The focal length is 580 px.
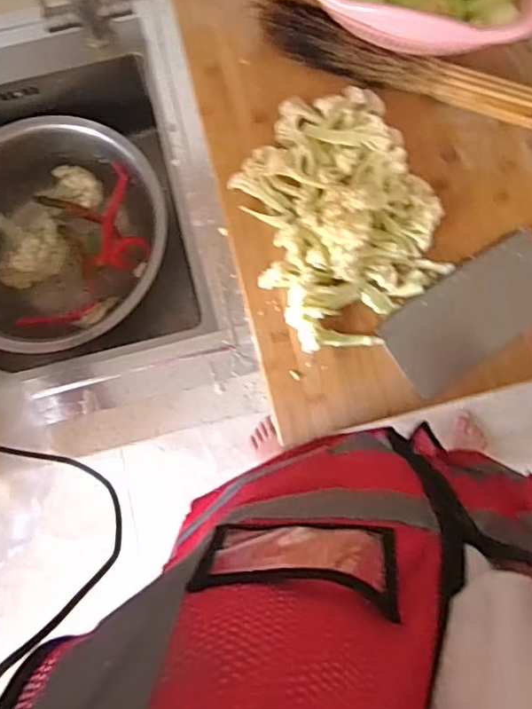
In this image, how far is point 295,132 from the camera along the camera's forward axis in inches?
22.40

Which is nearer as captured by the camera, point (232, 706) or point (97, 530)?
point (232, 706)

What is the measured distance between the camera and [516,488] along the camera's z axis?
0.526 metres

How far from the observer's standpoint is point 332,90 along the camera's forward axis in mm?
602

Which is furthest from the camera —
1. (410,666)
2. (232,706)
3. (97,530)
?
(97,530)

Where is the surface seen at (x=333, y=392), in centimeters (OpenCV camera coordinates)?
(6.5, 2.6, 59.1)

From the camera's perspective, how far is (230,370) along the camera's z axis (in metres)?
0.603

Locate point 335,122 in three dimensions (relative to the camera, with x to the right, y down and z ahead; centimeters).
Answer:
(7.3, -25.0, 57.5)

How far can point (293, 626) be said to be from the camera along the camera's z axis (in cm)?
28.0

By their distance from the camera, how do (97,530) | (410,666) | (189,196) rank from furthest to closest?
(97,530) → (189,196) → (410,666)

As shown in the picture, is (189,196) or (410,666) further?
(189,196)

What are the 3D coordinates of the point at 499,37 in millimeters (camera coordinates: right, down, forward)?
(212, -290, 481)

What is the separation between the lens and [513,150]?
59.8cm

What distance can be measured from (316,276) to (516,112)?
0.270m

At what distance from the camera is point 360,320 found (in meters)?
0.593

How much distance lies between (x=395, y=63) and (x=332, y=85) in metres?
0.074

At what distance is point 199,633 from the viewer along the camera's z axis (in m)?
0.273

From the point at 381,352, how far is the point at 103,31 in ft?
1.551

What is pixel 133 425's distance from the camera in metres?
0.608

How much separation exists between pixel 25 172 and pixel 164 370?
351mm

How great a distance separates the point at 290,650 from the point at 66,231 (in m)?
0.614

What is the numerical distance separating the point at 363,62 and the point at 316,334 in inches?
11.59

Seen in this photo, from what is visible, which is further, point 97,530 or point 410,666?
point 97,530
